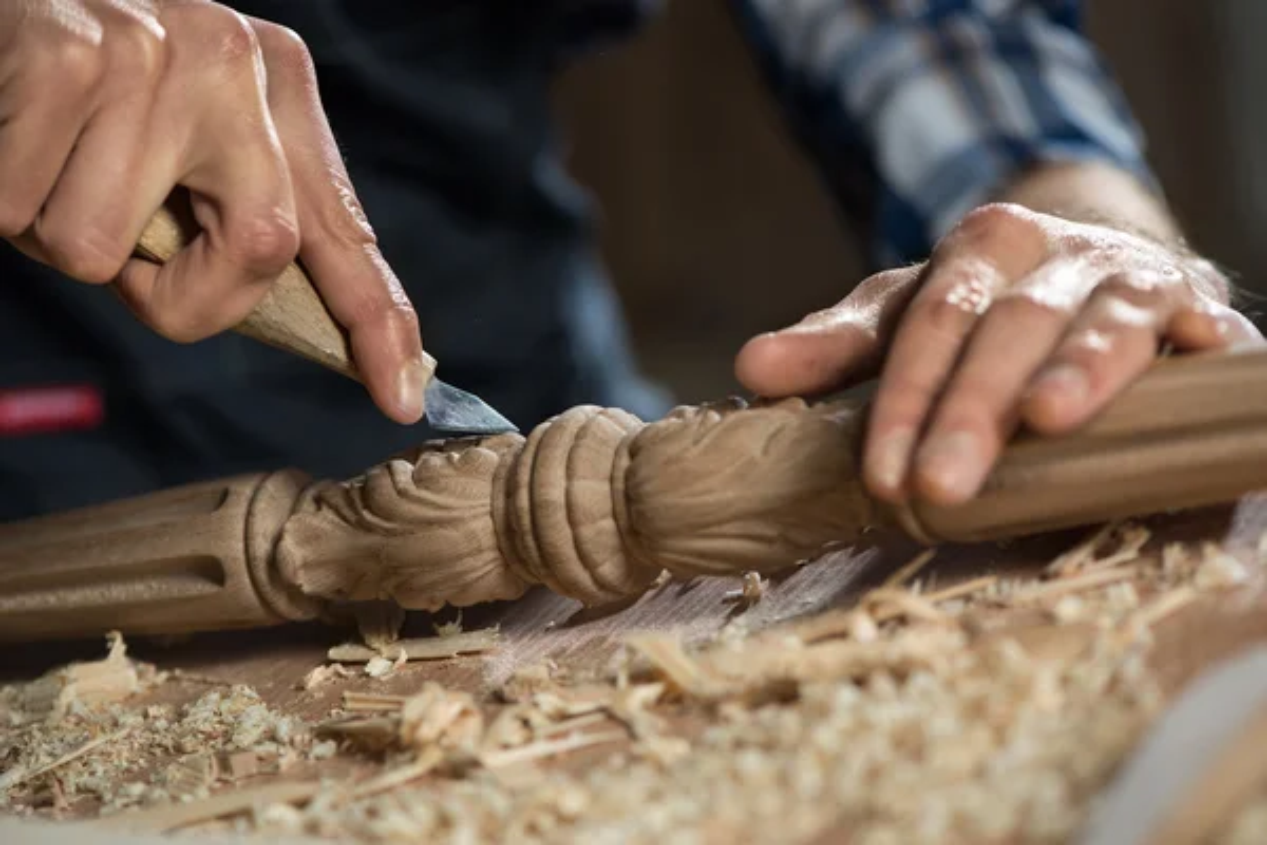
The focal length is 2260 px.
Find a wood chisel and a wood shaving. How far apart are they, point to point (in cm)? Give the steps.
Wood chisel: pixel (322, 334), depth ≈ 51.8 cm
Wood shaving: pixel (421, 647), depth ≈ 52.7 cm
Offset in the image plane ≈ 7.6 cm
Depth offset = 52.7 - 51.8 = 0.9 cm
Total distance = √(offset in the image plane² + depth offset²) = √(7.6² + 0.9²) = 7.7 cm
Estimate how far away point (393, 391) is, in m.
0.51
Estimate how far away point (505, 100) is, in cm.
74.7
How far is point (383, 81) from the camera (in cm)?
71.0
